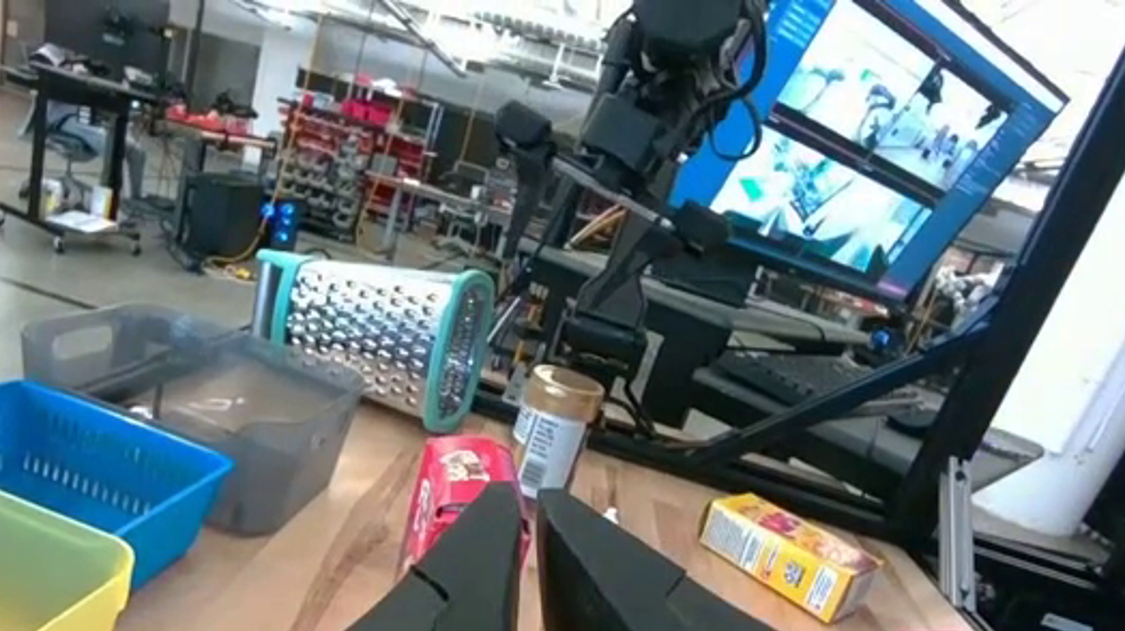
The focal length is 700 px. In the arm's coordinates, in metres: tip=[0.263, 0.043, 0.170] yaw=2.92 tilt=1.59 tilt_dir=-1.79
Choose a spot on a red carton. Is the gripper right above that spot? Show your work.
Red carton: pixel (466, 462)
Where the gripper would land: below the picture
Offset right in the picture ≈ 0.011 m
Offset up in the picture ≈ 0.194 m
Picture right, in the arm's axes = (cos(yaw), sin(yaw)) = (cos(2.92), sin(2.92)) = (-0.976, 0.220)
Picture up, in the arm's axes = (-sin(yaw), cos(yaw)) = (-0.220, -0.976)
Move = offset right × picture right + offset up × picture up = 0.011 × (-0.976, 0.220) + 0.194 × (-0.220, -0.976) = (-0.053, -0.187) m
Goal = tip + move = (0.263, 0.043) + (-0.053, -0.187) = (0.210, -0.144) m
Length of the move = √((-0.053)² + (-0.187)²) = 0.194 m
Lined up (within 0.02 m)? 0.194 ≥ 0.02, so no
